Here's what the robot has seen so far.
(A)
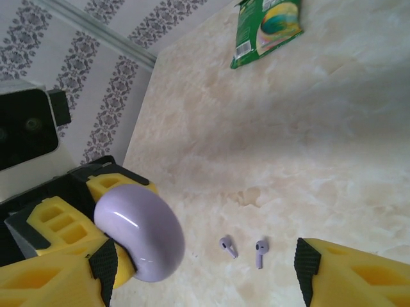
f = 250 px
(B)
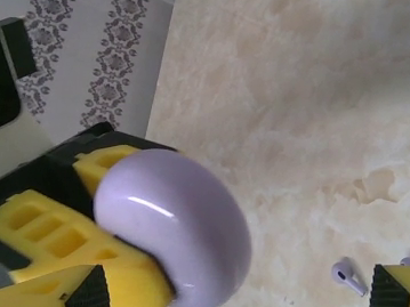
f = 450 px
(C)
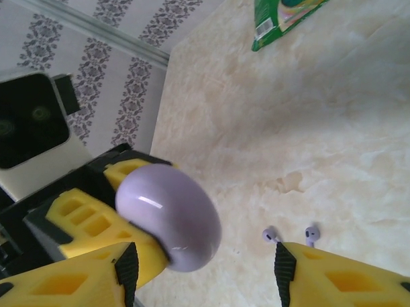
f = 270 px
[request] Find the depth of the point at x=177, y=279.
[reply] Around 48.9 centimetres.
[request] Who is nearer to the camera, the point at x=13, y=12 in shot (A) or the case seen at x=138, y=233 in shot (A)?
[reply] The case seen at x=138, y=233 in shot (A).
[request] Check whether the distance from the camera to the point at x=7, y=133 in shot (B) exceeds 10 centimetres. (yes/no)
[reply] Yes.
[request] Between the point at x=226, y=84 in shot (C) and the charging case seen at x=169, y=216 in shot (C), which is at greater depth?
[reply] The point at x=226, y=84 in shot (C).
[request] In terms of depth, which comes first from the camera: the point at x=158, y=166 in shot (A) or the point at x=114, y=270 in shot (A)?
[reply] The point at x=114, y=270 in shot (A).
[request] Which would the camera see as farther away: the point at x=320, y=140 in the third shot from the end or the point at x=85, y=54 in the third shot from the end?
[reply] The point at x=85, y=54 in the third shot from the end.
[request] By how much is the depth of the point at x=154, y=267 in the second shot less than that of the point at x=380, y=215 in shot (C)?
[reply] 11.4 centimetres.
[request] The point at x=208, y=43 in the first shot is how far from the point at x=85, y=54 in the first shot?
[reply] Around 40.7 centimetres.
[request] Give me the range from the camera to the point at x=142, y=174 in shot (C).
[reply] Around 10.3 centimetres.
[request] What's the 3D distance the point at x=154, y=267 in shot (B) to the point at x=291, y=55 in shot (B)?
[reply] Around 39.7 centimetres.
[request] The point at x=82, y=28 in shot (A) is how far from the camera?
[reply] Around 73.9 centimetres.
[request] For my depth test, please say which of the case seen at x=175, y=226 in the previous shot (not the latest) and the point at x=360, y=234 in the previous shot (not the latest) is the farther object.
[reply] The point at x=360, y=234 in the previous shot (not the latest).
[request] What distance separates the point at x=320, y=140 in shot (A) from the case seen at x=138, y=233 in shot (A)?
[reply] Around 24.9 centimetres.
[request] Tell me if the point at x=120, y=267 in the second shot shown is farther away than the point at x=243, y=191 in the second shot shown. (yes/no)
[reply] No.
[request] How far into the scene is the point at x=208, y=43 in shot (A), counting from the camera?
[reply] Around 57.9 centimetres.
